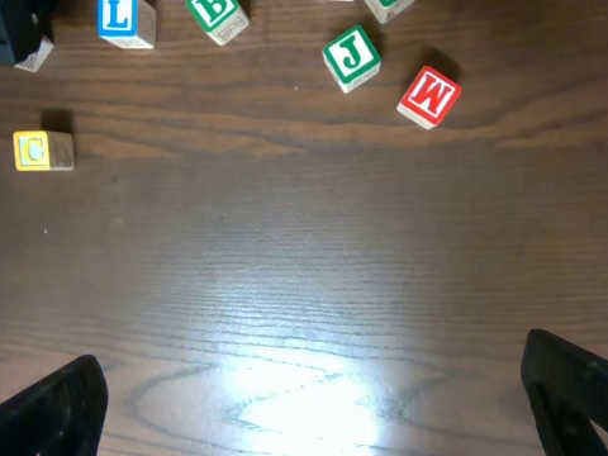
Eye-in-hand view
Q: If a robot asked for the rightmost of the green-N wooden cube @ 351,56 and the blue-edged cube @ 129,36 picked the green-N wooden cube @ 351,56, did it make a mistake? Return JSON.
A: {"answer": "no"}
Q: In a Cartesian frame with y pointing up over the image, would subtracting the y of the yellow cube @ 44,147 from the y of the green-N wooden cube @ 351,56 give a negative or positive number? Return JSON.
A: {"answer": "positive"}
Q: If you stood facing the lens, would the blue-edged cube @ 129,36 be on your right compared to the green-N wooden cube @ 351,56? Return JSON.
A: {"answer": "yes"}
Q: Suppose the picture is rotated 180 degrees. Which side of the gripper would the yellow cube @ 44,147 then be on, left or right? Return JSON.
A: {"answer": "right"}
